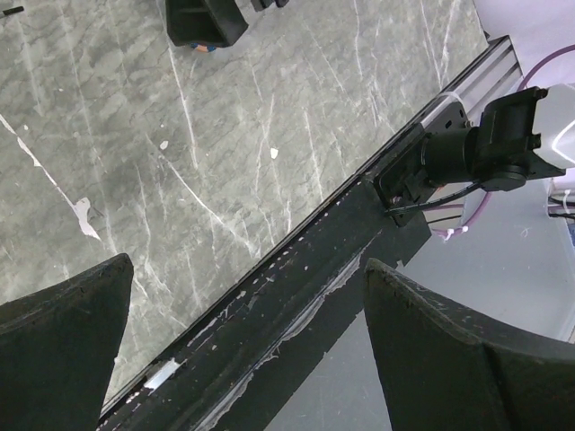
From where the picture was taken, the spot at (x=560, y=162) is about 360mm away.
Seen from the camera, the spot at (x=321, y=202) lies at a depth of 404mm.
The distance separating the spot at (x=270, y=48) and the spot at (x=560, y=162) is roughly 283mm.
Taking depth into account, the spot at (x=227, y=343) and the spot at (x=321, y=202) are 166mm apart.
